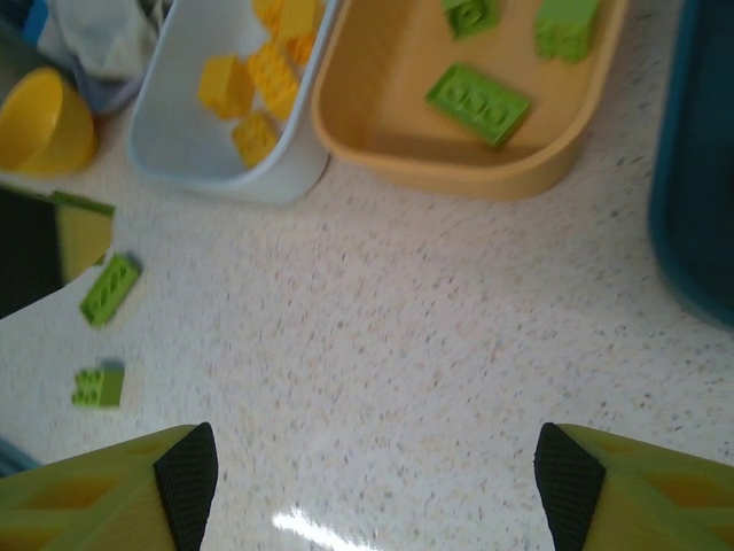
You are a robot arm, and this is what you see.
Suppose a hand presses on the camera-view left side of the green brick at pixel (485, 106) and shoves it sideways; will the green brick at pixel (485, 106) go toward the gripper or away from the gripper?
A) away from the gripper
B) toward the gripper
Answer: A
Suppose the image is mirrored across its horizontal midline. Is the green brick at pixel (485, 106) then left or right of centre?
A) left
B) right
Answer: B
